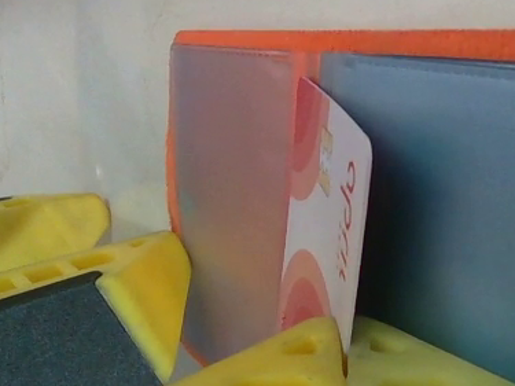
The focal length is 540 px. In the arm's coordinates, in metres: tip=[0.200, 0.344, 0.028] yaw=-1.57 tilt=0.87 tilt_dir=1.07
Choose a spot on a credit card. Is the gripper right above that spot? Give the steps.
Credit card: at (330, 197)
Going straight down, the gripper lands at: (410, 321)
Offset right in the picture ~ -0.002 m
Offset up in the picture ~ 0.027 m
Picture right, in the arm's axes = (cos(yaw), sin(yaw)) = (cos(-1.57), sin(-1.57)) = (0.001, -1.000)
Picture up, in the arm's axes = (-sin(yaw), cos(yaw)) = (1.000, 0.001)
Move = offset right * picture right + offset up * picture up = -0.002 * (0.001, -1.000) + 0.027 * (1.000, 0.001) = (0.027, 0.002) m
Target = tip + move = (0.200, 0.344) + (0.027, 0.002) = (0.227, 0.346) m
Length of the move = sqrt(0.027**2 + 0.002**2) = 0.027 m
Lined up (within 0.02 m)? 0.027 >= 0.02, so no
